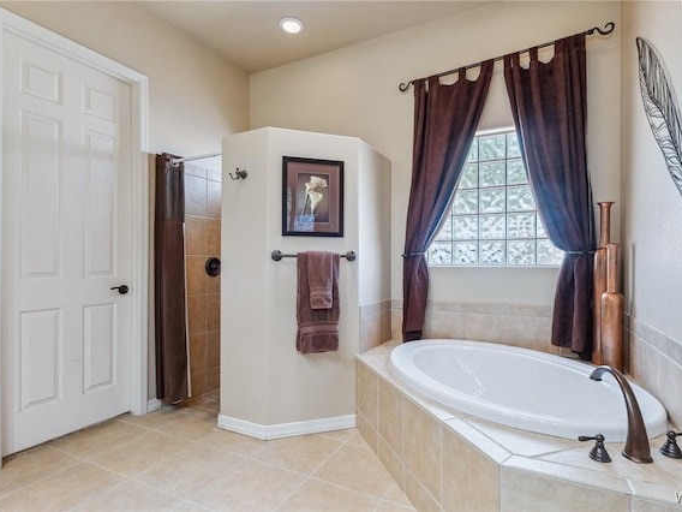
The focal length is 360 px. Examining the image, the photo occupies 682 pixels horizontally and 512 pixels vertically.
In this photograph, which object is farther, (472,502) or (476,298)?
(476,298)

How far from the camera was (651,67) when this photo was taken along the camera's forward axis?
1524mm

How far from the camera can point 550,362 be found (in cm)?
188

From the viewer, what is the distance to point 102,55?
88.4 inches

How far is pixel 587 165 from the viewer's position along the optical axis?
2.04 m

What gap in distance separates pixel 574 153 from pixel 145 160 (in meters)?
2.67

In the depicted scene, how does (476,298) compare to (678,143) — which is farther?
(476,298)

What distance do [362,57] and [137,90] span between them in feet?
5.29

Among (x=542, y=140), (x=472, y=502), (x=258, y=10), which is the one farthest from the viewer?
(x=258, y=10)

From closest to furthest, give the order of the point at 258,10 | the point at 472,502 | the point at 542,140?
1. the point at 472,502
2. the point at 542,140
3. the point at 258,10

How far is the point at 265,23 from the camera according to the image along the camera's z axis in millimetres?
2625

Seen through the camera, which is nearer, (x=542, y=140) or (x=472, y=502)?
(x=472, y=502)

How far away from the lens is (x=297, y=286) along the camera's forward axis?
215 cm

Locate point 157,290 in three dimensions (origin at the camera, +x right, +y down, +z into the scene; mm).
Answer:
(-1230, 231, 2498)

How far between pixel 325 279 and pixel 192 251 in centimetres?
120

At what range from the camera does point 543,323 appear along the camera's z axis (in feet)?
7.14

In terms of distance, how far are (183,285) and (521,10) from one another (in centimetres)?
288

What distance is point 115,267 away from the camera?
2377 mm

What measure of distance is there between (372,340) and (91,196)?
196 centimetres

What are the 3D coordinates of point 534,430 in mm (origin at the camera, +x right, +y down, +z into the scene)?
(647, 581, 1169)

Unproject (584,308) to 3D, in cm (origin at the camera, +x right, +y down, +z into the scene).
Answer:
(135, 29, 194)

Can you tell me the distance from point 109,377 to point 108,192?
1.17 m

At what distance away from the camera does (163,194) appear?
2.46 m
